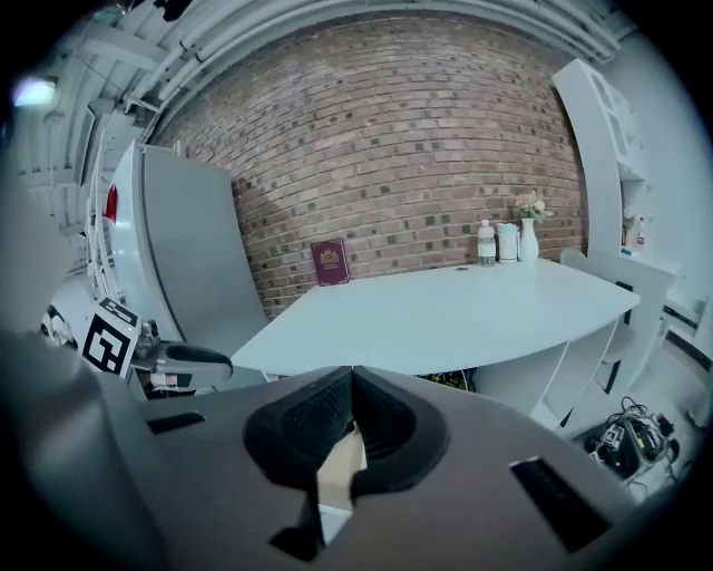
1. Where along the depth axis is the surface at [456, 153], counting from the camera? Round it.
~60 cm.
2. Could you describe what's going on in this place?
This is a wide, fisheye view of an indoor room with a white table standing in front of a brick wall. A dark red booklet stands at the table's left end, with a bottle, a white container and a vase of flowers towards the right. A dark gripper fills the foreground, and there are white shelves on the right and exposed pipes overhead.
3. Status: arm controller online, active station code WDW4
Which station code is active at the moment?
WDW4
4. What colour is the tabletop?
The tabletop is white.
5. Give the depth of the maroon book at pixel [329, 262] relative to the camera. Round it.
~80 cm.
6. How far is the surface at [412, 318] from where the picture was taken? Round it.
~41 cm.
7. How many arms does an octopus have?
Eight arms
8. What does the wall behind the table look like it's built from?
It appears to be made of brick.
